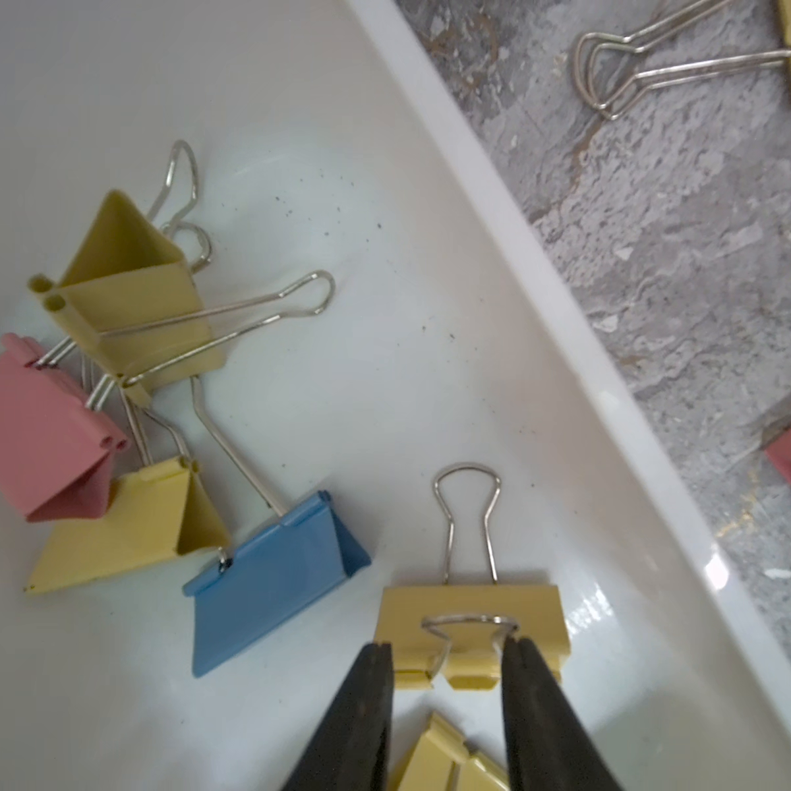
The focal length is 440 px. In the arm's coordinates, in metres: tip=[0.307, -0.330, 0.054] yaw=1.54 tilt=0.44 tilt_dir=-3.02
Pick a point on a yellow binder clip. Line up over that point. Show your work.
Yellow binder clip: at (434, 619)
Going straight down, the gripper lands at: (454, 594)
Gap right in the picture ≈ -0.006 m
Gap up in the picture ≈ -0.005 m
Picture right, in the arm's axes = (cos(yaw), sin(yaw)) = (cos(1.54), sin(1.54)) = (0.031, 1.000)
Picture up, in the arm's axes = (-sin(yaw), cos(yaw)) = (-1.000, 0.031)
Move = gap right × picture right + gap up × picture up = -0.006 × (0.031, 1.000) + (-0.005) × (-1.000, 0.031) = (0.005, -0.006) m
Goal = tip + move = (0.307, -0.330) + (0.005, -0.006) = (0.312, -0.336) m
Length of the move = √(0.005² + (-0.006)²) = 0.008 m
Lined up to begin with (within 0.02 m)? 0.008 < 0.02, so yes
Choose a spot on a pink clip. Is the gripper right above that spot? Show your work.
Pink clip: at (43, 446)
Going straight down, the gripper lands at: (454, 594)
Gap right in the picture ≈ -0.103 m
Gap up in the picture ≈ 0.040 m
Picture right, in the arm's axes = (cos(yaw), sin(yaw)) = (cos(1.54), sin(1.54)) = (0.031, 1.000)
Picture up, in the arm's axes = (-sin(yaw), cos(yaw)) = (-1.000, 0.031)
Move = gap right × picture right + gap up × picture up = -0.103 × (0.031, 1.000) + 0.040 × (-1.000, 0.031) = (-0.043, -0.102) m
Goal = tip + move = (0.307, -0.330) + (-0.043, -0.102) = (0.264, -0.432) m
Length of the move = √((-0.043)² + (-0.102)²) = 0.111 m
Lined up (within 0.02 m)? 0.111 ≥ 0.02, so no
